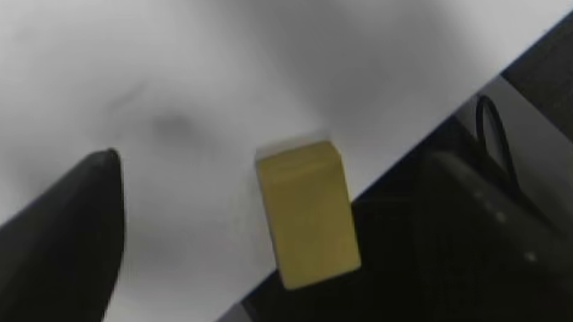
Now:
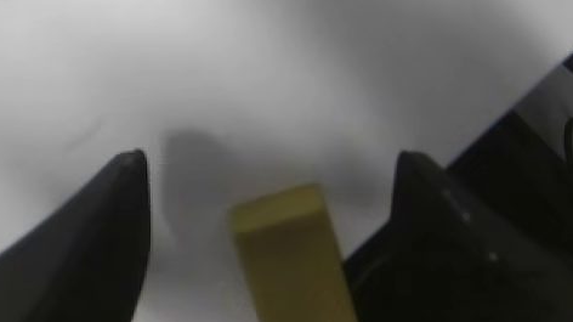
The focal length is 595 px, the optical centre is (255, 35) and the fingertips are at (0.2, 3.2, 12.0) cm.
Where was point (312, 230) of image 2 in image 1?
[328, 179]
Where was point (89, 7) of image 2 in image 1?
out of view
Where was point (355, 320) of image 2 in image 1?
[358, 255]
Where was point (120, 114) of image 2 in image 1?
[164, 76]
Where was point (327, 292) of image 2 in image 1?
[337, 230]
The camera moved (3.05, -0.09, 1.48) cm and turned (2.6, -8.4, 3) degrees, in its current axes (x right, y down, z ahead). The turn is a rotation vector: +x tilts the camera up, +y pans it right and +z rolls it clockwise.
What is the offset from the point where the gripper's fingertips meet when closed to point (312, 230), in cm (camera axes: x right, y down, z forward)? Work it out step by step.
Match in image 1: (328, 179)
Lens distortion: small
Without the rotation = (328, 179) rotated by (-2.6, 8.4, -3) degrees = (429, 206)
Shift in x = 429 - 312 = 117 px
Pixels from centre = 429 - 255 = 174 px
Depth = (focal length · move right - pixels from centre · move ahead) / shift = (595 · 3.05 - 174 · 1.48) / 117 = (1814.75 - 257.52) / 117 = 1557.23 / 117 = 13.3 cm
Right of the camera = (x - centre x) · depth / focal length = (312 - 255) · 13.3 / 595 = 1.3 cm
Down from the camera = (y - centre y) · depth / focal length = (230 - 35) · 13.3 / 595 = 4.4 cm
From the fingertips = (right, down, depth) - fingertips = (1.3, 4.4, 13.3) - (0.2, 3.2, 12.0) = (1.1, 1.2, 1.3) cm
Between the fingers? maybe
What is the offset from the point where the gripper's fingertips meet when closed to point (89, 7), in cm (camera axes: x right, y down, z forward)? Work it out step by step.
Match in image 1: out of view, so can't triangulate
Estimated depth ≈ 13.2 cm
Right of the camera = (x - centre x) · depth / focal length = (89 - 255) · 13.2 / 595 = -3.7 cm
Down from the camera = (y - centre y) · depth / focal length = (7 - 35) · 13.2 / 595 = -0.6 cm
From the fingertips = (right, down, depth) - fingertips = (-3.7, -0.6, 13.2) - (0.2, 3.2, 12.0) = (-3.9, -3.8, 1.2) cm
Between the fingers? no
